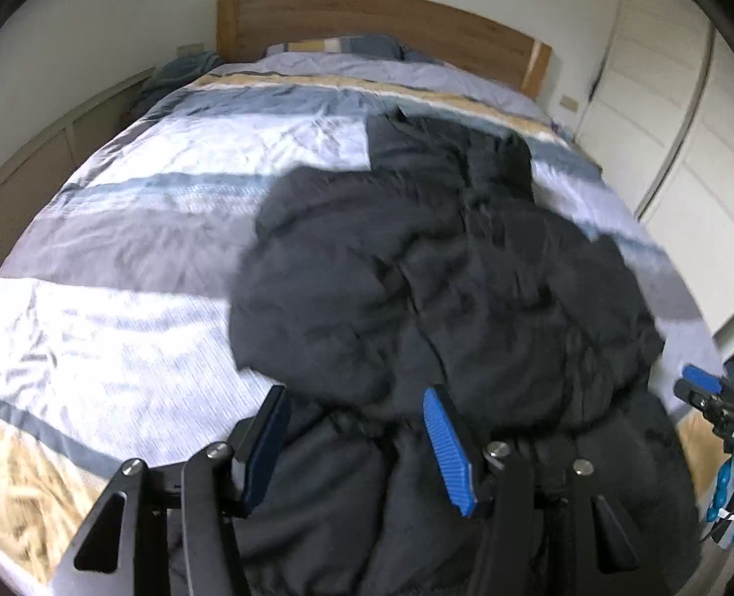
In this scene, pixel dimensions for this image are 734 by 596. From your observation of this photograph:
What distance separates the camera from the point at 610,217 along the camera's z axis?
626mm

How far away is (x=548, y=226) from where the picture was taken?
0.379 metres

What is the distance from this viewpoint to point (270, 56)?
101.9 centimetres

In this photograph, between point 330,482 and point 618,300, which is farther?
point 618,300

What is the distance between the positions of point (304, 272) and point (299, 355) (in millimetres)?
59

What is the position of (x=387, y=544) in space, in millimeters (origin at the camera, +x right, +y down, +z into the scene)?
(13, 139, 131)

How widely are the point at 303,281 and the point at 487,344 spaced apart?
13.4 centimetres

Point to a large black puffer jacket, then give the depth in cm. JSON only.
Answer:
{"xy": [437, 285], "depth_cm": 20.9}

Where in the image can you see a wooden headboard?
(376, 22)

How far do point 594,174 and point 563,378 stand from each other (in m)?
1.114

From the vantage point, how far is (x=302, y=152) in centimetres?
50.3

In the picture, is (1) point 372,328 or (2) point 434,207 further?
(2) point 434,207

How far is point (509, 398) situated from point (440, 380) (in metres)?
0.049

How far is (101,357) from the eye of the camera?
0.688ft

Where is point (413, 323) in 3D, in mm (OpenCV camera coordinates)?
(30, 17, 198)

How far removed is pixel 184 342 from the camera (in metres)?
0.243

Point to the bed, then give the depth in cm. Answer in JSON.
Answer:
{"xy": [114, 285], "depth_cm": 26.4}

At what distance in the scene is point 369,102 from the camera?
0.776 metres

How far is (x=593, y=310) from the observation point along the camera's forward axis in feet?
0.802

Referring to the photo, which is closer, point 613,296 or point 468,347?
point 468,347

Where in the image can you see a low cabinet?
(25,175)
